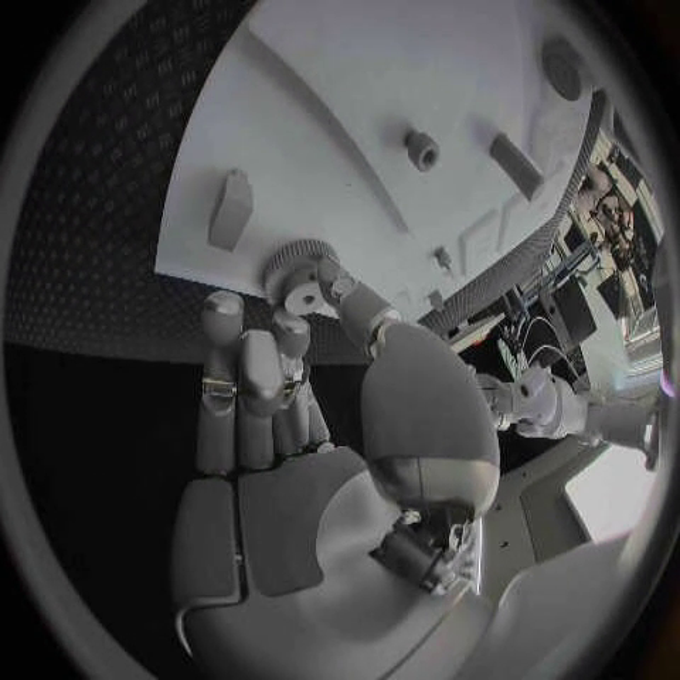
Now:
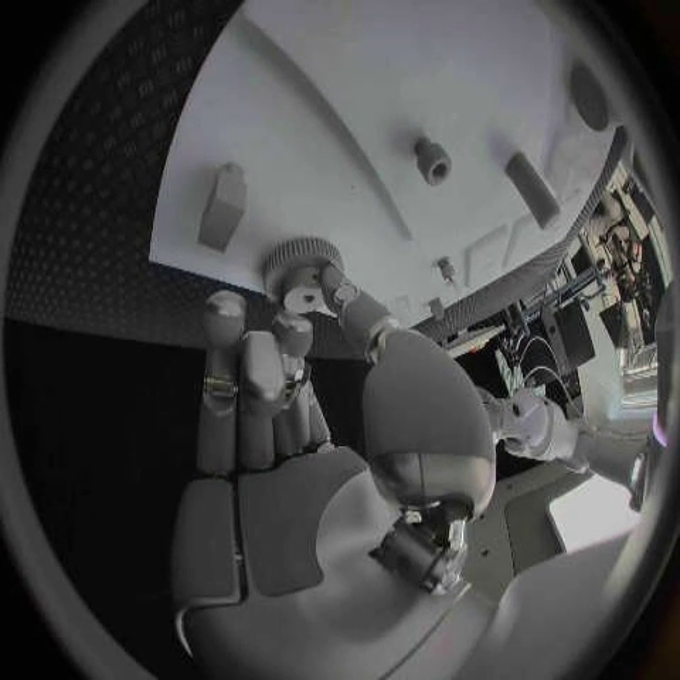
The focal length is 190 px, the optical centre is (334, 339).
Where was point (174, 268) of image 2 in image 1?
[179, 280]
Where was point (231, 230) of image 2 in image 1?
[239, 228]
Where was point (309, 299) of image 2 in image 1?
[308, 300]
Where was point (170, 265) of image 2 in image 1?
[175, 276]
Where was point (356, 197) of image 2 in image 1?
[352, 194]
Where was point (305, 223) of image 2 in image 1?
[305, 223]
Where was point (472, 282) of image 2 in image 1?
[469, 270]
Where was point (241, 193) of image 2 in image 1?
[247, 193]
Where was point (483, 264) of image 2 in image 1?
[478, 250]
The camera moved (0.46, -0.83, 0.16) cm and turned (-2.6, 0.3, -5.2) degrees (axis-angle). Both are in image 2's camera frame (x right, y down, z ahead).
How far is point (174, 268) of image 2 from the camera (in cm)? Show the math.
Same point in image 1: (179, 280)
Lens distortion: too large to triangulate
Depth ≈ 9.8 cm
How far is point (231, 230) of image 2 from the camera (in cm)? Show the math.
Same point in image 1: (239, 228)
Lens distortion: too large to triangulate
Depth ≈ 6.4 cm
